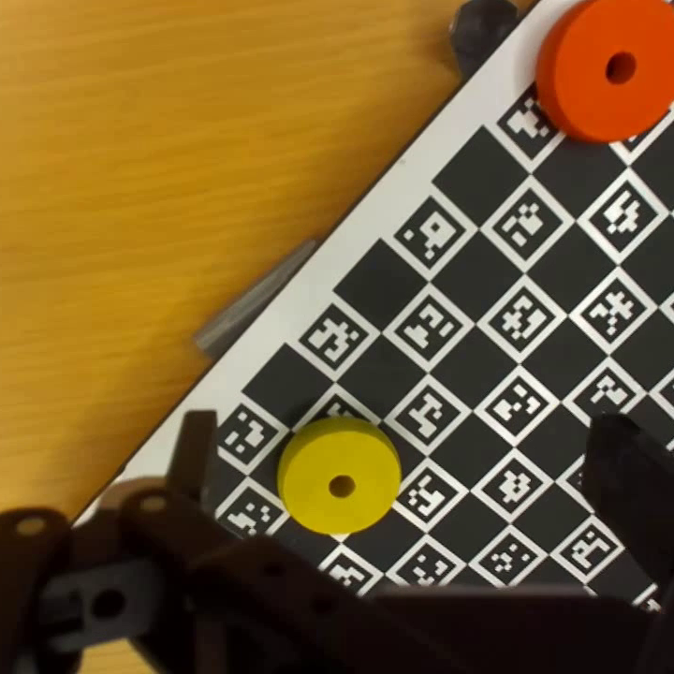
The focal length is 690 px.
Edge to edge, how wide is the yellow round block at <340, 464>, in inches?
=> 1.4 inches.
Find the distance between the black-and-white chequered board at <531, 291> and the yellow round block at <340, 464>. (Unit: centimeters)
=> 7.5 centimeters.
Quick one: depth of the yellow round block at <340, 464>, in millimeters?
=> 202 millimeters.
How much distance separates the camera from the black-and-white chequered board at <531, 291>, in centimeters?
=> 20.1 centimeters.
